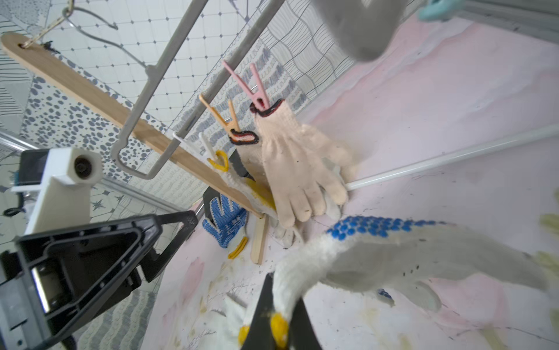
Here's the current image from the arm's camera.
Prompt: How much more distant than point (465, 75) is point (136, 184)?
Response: About 54.2 centimeters

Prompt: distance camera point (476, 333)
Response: About 18.6 centimeters

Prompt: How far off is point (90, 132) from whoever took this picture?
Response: About 68.0 centimeters

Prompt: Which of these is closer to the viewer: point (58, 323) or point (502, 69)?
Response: Point (58, 323)

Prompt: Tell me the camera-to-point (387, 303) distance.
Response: About 24.3 centimeters

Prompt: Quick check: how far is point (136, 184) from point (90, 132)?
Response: About 25.1 centimeters

